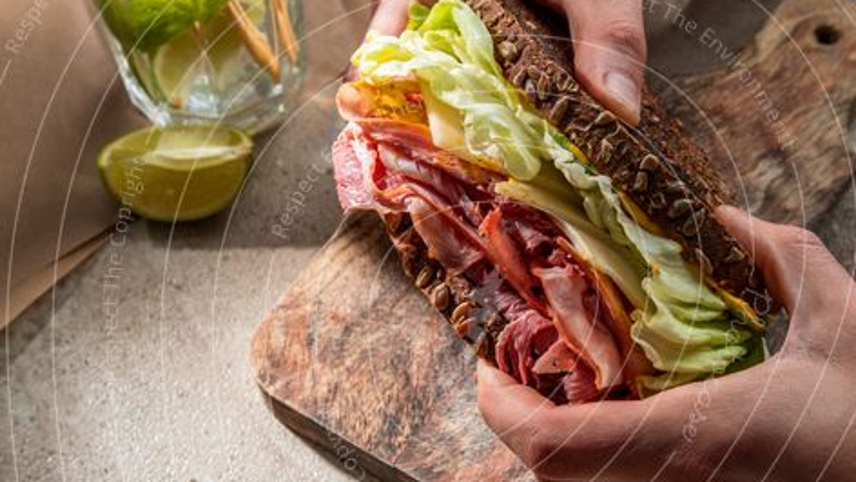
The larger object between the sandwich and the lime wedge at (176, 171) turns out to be the sandwich.
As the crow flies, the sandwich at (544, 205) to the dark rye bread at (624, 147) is 29 mm.
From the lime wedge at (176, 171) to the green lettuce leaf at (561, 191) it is 129 mm.
